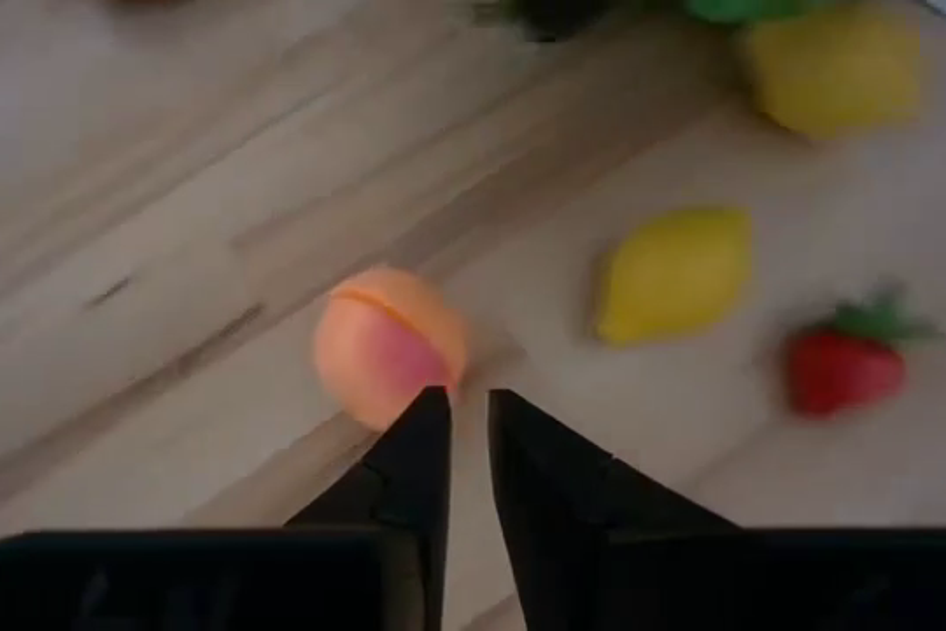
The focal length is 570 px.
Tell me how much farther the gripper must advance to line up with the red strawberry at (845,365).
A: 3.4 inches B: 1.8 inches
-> A: 3.4 inches
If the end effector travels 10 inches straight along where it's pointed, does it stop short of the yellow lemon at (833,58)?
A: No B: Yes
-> A: No
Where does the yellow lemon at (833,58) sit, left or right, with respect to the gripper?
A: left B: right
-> B: right
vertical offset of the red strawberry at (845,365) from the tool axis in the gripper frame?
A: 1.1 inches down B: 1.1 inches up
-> A: 1.1 inches down
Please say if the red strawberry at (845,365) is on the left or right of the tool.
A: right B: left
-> A: right
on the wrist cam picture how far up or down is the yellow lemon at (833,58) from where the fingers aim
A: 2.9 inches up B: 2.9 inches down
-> A: 2.9 inches up
